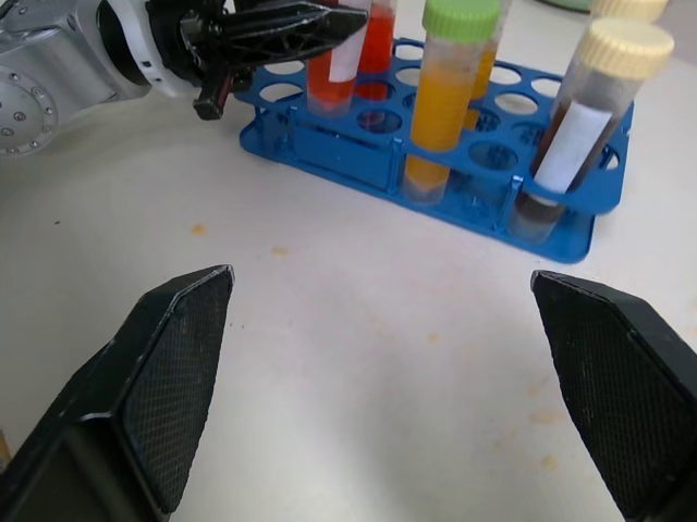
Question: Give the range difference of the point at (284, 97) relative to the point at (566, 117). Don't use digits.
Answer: eight centimetres

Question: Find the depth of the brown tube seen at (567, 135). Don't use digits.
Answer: twenty-one centimetres

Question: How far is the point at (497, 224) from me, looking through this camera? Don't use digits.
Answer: twenty-six centimetres

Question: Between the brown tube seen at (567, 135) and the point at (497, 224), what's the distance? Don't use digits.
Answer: seven centimetres

